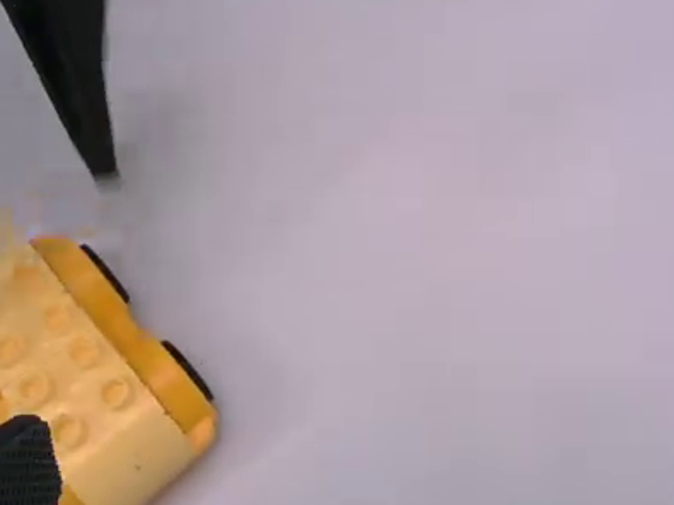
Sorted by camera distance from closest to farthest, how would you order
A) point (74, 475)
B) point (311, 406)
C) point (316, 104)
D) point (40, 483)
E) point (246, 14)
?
1. point (40, 483)
2. point (74, 475)
3. point (311, 406)
4. point (316, 104)
5. point (246, 14)

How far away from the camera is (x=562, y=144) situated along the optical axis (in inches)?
11.72

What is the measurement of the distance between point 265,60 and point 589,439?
211mm

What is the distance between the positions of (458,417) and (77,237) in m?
0.159

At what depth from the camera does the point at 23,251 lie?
223 millimetres

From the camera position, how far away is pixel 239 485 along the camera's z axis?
0.229m

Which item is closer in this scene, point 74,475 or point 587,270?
point 74,475

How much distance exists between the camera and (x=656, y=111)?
309 mm

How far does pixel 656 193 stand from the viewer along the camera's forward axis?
0.949 ft

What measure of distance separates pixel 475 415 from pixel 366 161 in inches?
4.48

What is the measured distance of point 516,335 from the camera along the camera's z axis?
25.7 cm

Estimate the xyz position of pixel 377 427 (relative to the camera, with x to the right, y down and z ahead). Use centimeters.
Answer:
(1.5, 6.1, 24.0)

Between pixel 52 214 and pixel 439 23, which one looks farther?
pixel 439 23

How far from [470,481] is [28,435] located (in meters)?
0.174

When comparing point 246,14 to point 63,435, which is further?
point 246,14

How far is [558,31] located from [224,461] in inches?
10.05

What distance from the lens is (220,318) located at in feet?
0.834

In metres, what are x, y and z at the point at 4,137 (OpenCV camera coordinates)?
(-0.138, -0.048, 0.282)

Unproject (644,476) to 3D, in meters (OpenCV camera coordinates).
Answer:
(0.109, 0.080, 0.237)

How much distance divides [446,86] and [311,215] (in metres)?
0.094

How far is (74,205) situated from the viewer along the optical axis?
271 mm

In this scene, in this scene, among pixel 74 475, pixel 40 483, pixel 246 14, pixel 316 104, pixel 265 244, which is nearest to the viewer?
pixel 40 483

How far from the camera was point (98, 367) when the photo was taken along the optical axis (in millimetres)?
206
